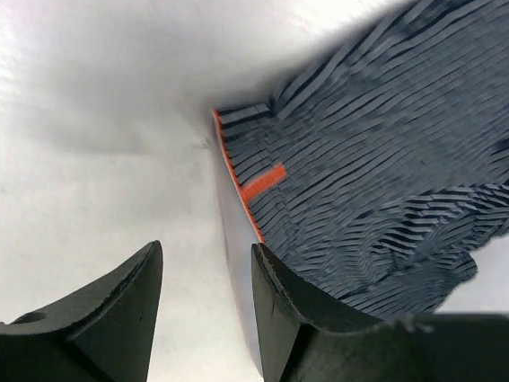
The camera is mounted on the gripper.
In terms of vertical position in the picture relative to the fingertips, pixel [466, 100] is further up.
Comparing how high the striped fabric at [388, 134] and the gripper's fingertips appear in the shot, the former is higher.
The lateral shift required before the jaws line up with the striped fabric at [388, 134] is 11cm to the right.
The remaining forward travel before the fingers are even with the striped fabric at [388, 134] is 10cm.
